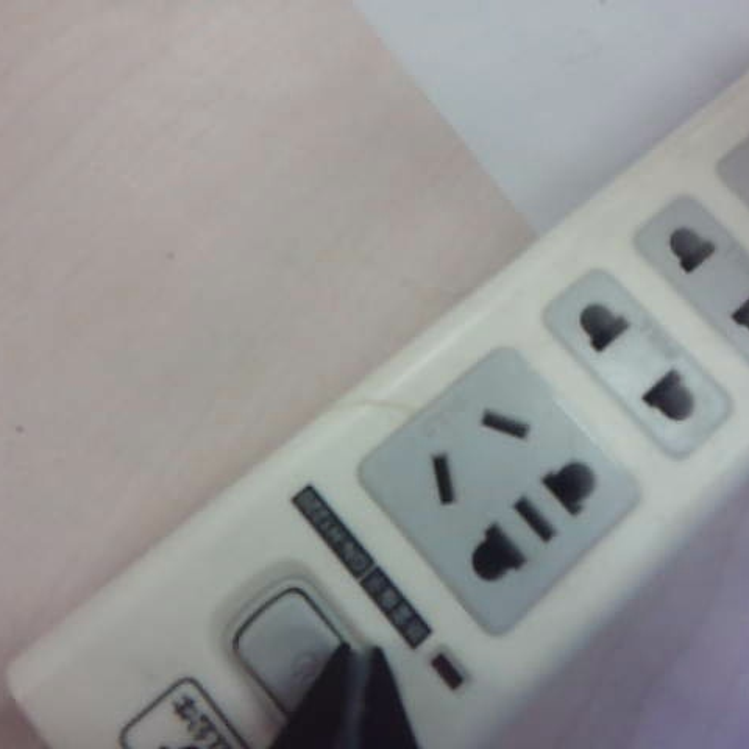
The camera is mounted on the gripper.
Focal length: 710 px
Operator: Which side of the photo, bottom or top, should a crop start from so that the button at pixel x=287, y=640 disappears before the power strip?
Robot: bottom
Operator: Suppose the camera were aimed squarely at the power strip. Which way, left or right, should it pan to center the button at pixel x=287, y=640?
Robot: left
Operator: Would it be false to say the button at pixel x=287, y=640 is to the left of the power strip from the camera's view?
Robot: no
Operator: Rotating the picture 90 degrees counterclockwise, which would sit farther left, the button at pixel x=287, y=640 or the power strip?
Robot: the power strip
